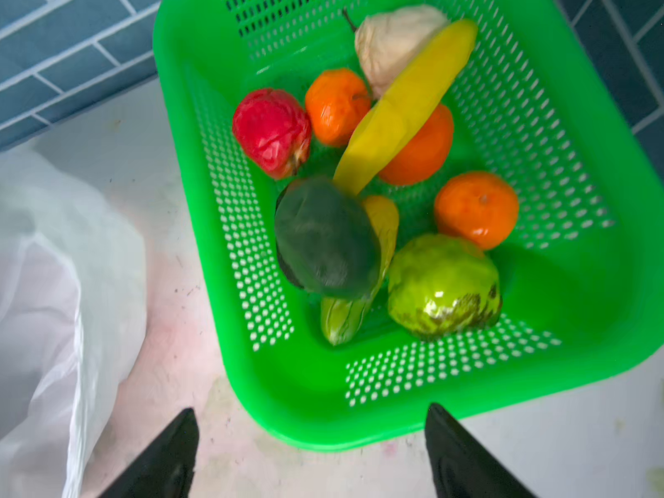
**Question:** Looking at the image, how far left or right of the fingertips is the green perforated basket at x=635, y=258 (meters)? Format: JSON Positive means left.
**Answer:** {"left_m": -0.183}

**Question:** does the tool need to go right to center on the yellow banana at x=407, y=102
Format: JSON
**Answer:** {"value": true}

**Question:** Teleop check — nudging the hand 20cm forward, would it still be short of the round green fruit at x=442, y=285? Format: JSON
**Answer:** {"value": false}

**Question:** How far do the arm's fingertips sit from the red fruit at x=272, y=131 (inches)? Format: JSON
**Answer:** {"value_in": 8.4}

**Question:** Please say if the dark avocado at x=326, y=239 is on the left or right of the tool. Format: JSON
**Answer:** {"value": "right"}

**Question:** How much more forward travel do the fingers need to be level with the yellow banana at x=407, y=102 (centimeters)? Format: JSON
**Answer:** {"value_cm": 15.6}

